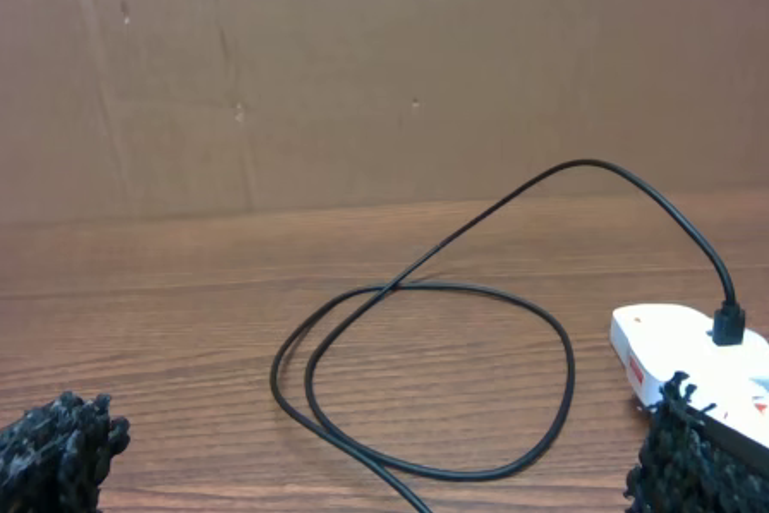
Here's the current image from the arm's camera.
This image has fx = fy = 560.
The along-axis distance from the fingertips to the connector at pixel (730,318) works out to 17.2 cm.
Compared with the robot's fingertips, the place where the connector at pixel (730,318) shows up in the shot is higher.
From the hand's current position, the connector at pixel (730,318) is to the right.
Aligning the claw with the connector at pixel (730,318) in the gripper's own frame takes 18.3 cm to the right and 9.5 cm down.
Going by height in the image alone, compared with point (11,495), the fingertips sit higher.
